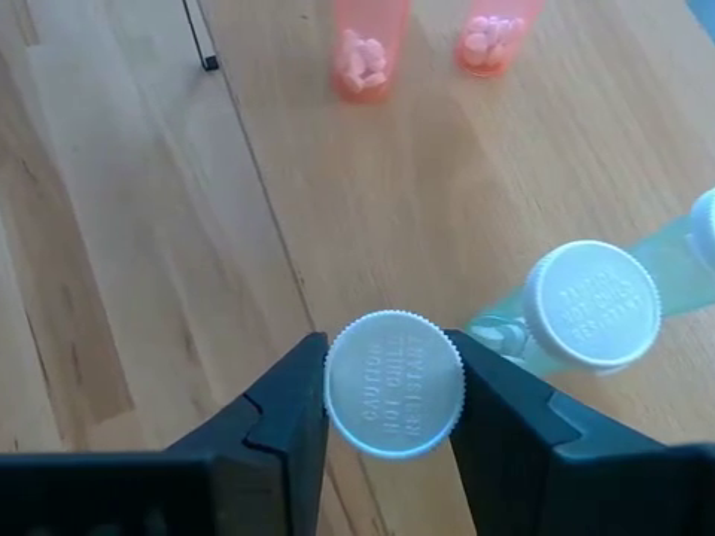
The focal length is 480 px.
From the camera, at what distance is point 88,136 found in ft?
1.050

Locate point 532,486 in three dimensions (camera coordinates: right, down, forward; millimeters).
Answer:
(23, 29, 64)

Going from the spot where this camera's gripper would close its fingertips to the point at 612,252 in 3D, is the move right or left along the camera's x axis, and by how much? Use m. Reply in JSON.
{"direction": "right", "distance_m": 0.046}

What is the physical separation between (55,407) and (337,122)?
0.758 feet

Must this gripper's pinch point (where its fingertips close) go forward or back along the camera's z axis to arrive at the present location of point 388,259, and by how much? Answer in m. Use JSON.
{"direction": "forward", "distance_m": 0.053}

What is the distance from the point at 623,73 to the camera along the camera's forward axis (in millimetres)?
193

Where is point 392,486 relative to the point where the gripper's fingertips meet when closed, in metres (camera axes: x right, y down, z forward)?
(0.003, 0.045, 0.032)

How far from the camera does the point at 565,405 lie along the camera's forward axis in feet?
0.234

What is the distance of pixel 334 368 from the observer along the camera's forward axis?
0.089m

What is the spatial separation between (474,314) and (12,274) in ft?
0.924

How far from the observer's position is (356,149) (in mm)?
173

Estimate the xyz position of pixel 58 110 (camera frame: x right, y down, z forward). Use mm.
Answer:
(-206, -108, 323)

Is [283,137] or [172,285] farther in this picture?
[172,285]

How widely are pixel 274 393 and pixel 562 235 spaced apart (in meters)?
0.131

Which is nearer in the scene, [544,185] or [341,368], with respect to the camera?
[341,368]

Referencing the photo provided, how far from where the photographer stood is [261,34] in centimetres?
18.4

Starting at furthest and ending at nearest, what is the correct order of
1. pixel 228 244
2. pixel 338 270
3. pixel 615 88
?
1. pixel 228 244
2. pixel 615 88
3. pixel 338 270

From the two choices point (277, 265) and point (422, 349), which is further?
point (277, 265)

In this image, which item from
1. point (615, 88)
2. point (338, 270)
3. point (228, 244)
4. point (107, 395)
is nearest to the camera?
point (338, 270)

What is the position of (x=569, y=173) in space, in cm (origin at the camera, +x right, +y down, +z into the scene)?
(7.7, -3.4, 17.8)

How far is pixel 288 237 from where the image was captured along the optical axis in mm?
162

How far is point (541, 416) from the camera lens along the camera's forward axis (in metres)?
0.068

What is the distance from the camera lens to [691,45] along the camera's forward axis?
0.200 m

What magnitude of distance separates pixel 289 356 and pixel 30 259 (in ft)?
0.911

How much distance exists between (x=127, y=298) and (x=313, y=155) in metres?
0.183

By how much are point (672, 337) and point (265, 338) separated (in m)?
0.207

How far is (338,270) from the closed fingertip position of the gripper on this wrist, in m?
0.055
